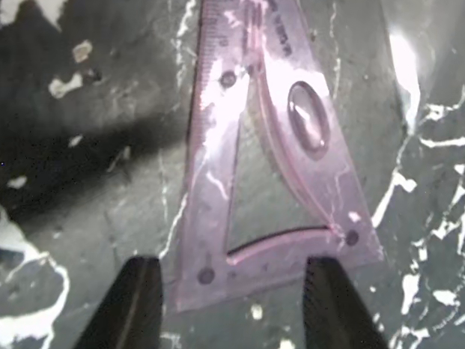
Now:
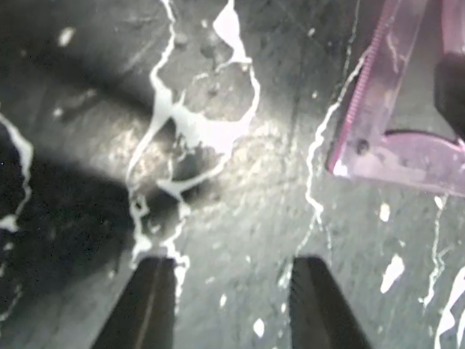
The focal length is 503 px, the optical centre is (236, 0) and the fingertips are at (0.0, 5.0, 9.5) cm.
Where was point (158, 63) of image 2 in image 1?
out of view
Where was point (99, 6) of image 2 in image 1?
out of view
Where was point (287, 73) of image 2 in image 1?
[97, 246]
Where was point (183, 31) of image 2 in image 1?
out of view
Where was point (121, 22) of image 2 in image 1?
out of view
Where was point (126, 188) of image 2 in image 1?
out of view
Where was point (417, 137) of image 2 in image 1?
[272, 241]
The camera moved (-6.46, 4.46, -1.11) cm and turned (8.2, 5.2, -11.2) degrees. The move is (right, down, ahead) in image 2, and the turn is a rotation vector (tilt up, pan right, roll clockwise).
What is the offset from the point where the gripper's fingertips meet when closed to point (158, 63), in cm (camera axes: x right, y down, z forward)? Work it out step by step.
Same point in image 1: out of view, so can't triangulate
Depth by eye ~ 9.9 cm
Right of the camera = (x - centre x) * depth / focal length = (158 - 236) * 9.9 / 503 = -1.5 cm
Down from the camera = (y - centre y) * depth / focal length = (63 - 0) * 9.9 / 503 = 1.2 cm
Offset = (right, down, depth) - fingertips = (-1.5, 1.2, 9.9) - (0.0, 5.0, 9.5) = (-1.5, -3.8, 0.4) cm
Between the fingers? no
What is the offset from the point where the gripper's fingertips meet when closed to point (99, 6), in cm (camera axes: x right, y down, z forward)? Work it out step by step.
Same point in image 1: out of view, so can't triangulate
Depth by eye ~ 9.1 cm
Right of the camera = (x - centre x) * depth / focal length = (99 - 236) * 9.1 / 503 = -2.5 cm
Down from the camera = (y - centre y) * depth / focal length = (6 - 0) * 9.1 / 503 = 0.1 cm
Offset = (right, down, depth) - fingertips = (-2.5, 0.1, 9.1) - (0.0, 5.0, 9.5) = (-2.5, -4.9, -0.4) cm
Between the fingers? no
